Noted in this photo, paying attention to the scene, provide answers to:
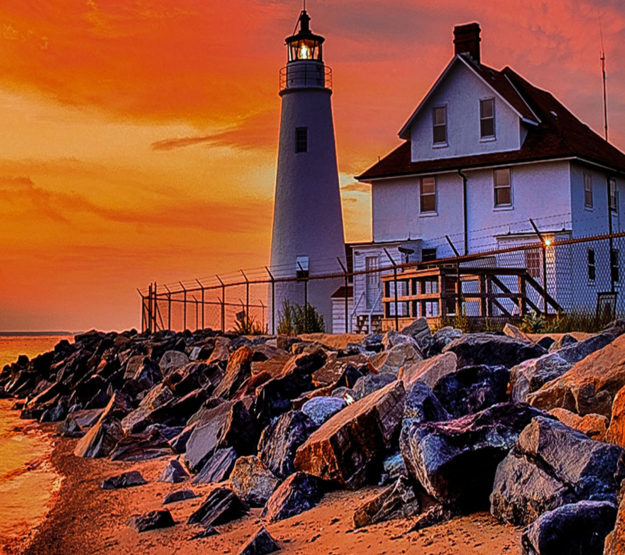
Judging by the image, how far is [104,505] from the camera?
8936 millimetres

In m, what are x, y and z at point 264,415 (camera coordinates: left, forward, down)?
(0.54, 9.79, 1.53)

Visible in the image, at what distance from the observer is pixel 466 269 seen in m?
19.7

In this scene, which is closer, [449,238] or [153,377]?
[153,377]

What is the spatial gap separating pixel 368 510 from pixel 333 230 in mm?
27640

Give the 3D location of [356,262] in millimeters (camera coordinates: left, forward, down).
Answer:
(-1675, 33396, -573)

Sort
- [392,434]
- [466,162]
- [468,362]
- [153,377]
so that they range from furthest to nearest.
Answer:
[466,162]
[153,377]
[468,362]
[392,434]

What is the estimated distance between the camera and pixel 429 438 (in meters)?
5.76

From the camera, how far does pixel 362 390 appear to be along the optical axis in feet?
29.5

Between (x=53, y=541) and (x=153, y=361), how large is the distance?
12.5 meters

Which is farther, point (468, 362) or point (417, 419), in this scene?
point (468, 362)

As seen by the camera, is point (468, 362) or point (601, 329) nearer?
point (468, 362)

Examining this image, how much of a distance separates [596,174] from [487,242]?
191 inches

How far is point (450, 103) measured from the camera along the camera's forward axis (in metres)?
32.1

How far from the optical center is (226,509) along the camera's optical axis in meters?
7.26

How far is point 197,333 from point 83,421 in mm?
13401

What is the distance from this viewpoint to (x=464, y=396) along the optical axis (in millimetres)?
7489

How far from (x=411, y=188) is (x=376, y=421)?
1036 inches

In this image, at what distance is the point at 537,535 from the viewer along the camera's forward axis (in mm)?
4577

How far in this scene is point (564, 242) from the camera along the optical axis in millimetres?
17112

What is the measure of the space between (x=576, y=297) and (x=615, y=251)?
195 inches

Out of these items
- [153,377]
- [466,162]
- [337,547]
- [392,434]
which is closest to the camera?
[337,547]

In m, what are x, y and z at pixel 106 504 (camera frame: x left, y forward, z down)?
(2.10, 8.96, 2.31)
